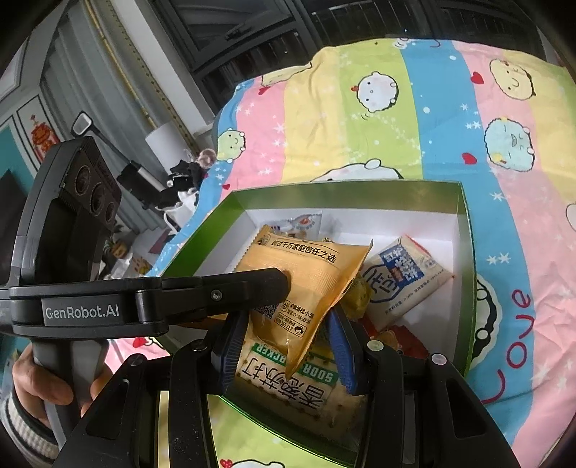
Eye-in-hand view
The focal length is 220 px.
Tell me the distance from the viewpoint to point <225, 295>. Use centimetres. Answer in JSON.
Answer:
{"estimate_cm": 8.9}
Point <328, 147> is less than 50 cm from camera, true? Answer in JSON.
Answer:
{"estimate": true}
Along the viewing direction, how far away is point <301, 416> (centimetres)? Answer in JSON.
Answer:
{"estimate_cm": 10.0}
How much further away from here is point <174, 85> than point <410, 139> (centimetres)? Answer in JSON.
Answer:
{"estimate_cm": 56.6}
